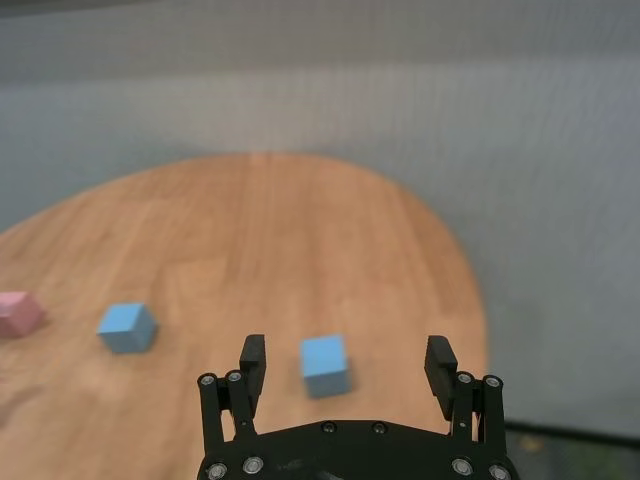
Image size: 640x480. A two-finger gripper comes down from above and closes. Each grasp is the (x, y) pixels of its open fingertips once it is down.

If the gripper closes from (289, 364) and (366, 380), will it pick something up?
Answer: Yes

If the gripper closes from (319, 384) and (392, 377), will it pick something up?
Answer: No

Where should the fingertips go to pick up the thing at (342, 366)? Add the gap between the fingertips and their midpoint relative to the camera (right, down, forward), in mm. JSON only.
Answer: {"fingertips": [[290, 377], [361, 369]], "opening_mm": 52, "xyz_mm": [4, 97, 291]}

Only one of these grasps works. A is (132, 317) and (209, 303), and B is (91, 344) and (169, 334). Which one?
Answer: B

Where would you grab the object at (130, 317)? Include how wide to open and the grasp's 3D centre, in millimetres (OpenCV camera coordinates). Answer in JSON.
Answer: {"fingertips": [[94, 337], [173, 327]], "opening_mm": 72, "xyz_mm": [-164, 79, 345]}

